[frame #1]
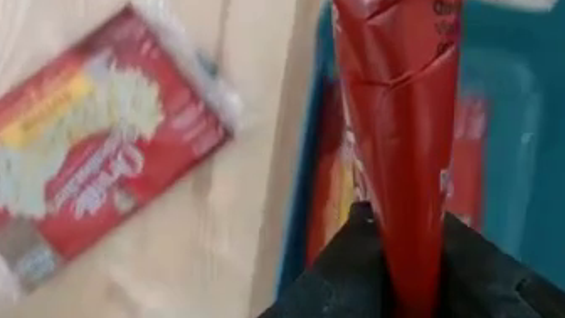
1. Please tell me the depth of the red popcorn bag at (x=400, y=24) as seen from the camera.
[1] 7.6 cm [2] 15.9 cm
1
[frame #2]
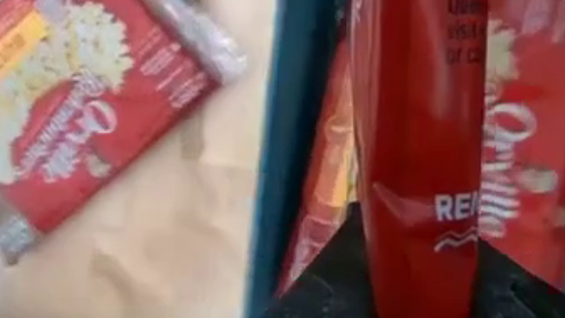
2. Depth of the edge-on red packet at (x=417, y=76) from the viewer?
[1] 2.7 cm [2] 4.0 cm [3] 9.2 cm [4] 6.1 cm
4
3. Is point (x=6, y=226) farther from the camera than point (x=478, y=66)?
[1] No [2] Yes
2
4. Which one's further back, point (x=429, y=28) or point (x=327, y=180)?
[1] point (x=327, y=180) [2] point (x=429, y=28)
1
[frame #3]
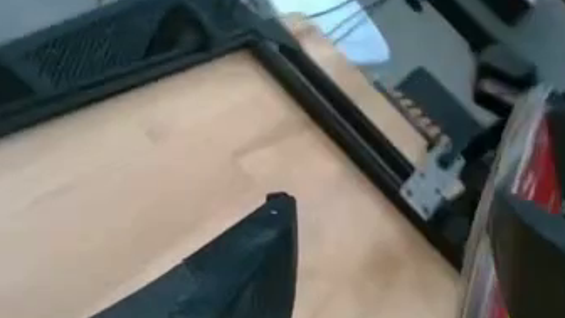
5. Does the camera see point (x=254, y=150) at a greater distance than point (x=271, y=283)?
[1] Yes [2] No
1
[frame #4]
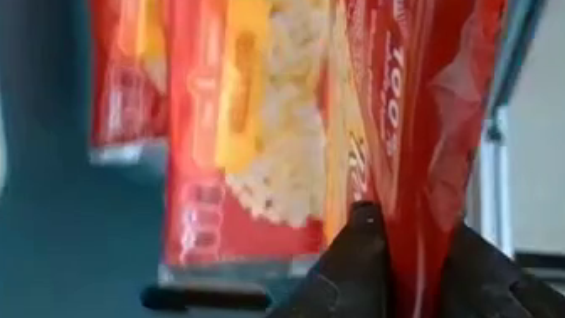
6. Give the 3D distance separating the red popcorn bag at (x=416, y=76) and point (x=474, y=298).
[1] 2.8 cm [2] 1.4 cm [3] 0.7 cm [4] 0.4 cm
1
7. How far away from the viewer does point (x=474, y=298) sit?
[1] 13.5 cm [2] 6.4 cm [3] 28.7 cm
2
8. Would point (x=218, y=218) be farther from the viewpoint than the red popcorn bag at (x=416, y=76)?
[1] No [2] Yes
2
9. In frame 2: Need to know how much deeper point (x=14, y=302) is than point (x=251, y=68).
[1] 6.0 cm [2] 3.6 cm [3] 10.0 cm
1
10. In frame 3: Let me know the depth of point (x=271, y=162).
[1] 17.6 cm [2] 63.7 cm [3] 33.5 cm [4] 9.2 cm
2
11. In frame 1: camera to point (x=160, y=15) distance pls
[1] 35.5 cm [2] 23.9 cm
1
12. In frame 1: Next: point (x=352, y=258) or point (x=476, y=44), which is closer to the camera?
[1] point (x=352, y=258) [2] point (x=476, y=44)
1
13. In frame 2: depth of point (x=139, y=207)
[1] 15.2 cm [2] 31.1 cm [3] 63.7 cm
2
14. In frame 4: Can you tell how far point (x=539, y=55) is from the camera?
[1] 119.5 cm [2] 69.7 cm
1
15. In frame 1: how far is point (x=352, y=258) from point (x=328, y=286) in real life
0.9 cm
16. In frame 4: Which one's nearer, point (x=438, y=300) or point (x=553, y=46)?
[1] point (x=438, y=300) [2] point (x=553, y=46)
1
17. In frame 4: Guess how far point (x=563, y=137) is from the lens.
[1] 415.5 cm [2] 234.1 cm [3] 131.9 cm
3
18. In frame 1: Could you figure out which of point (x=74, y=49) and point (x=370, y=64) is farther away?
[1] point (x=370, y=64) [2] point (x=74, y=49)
2
